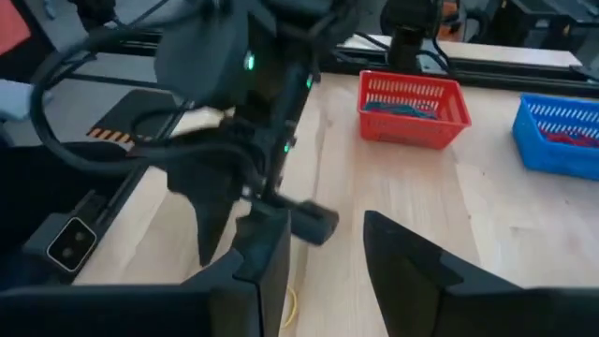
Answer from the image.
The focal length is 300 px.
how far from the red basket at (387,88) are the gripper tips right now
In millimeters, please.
431 mm
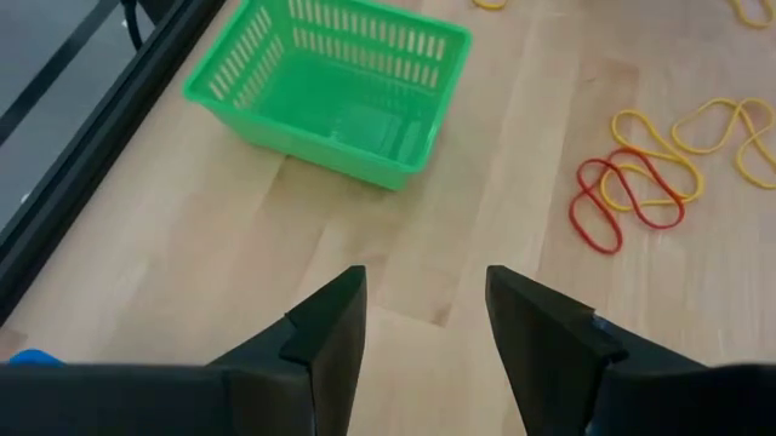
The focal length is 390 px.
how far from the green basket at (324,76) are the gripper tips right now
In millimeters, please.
241 mm
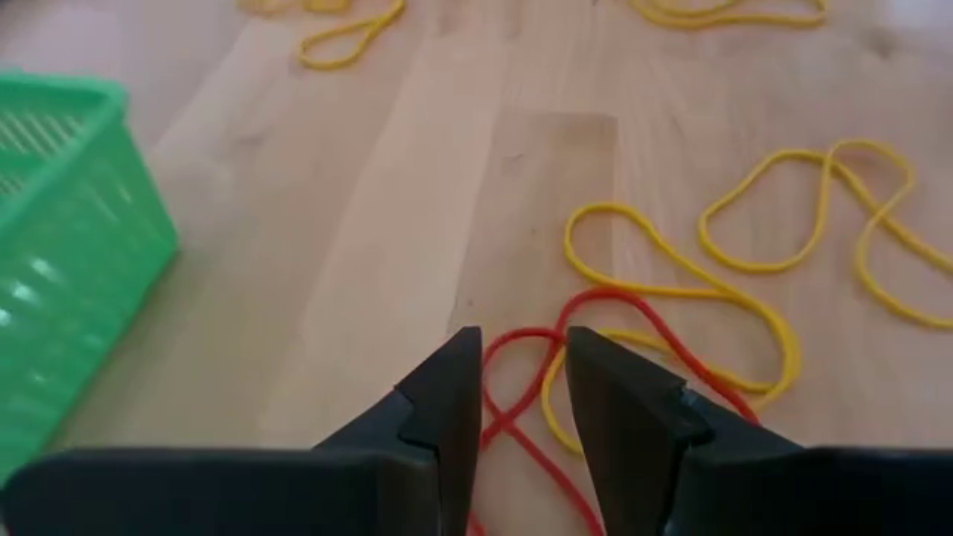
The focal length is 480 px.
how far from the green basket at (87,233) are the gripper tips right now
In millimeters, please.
118 mm
